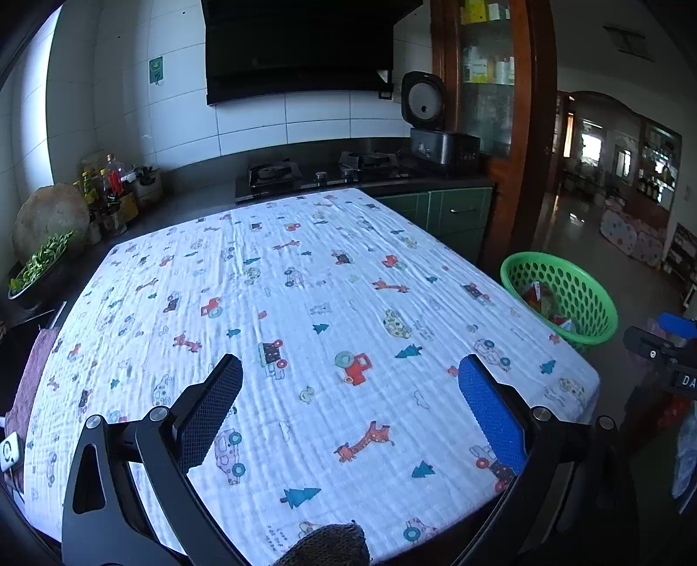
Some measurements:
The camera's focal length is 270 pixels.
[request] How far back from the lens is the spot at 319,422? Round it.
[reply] Roughly 8 inches.
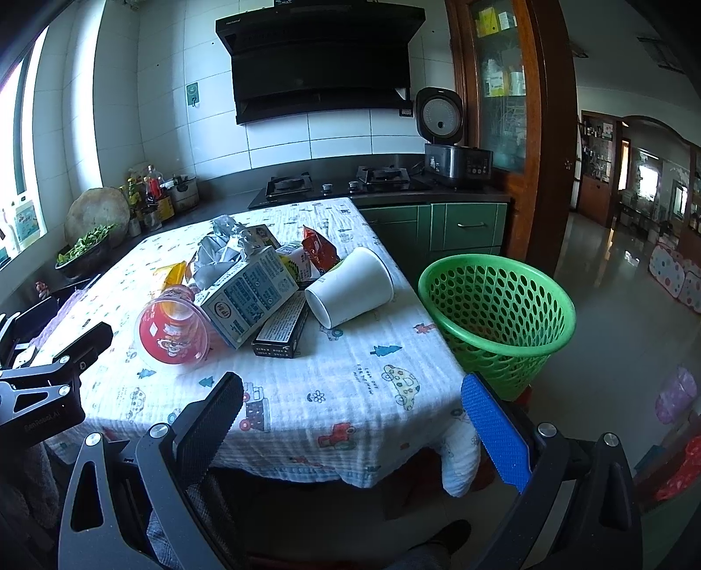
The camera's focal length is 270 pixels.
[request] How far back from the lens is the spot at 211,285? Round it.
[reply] Roughly 11 inches.
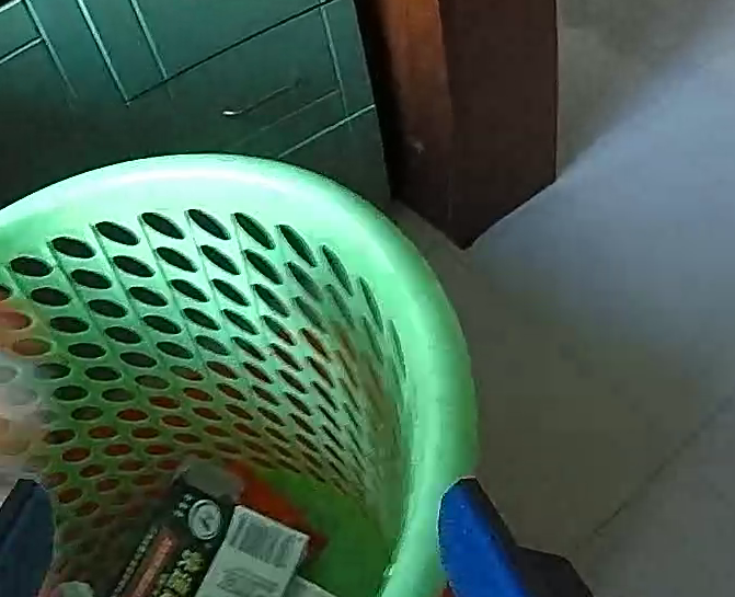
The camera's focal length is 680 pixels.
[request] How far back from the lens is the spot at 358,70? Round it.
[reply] Roughly 41 inches.
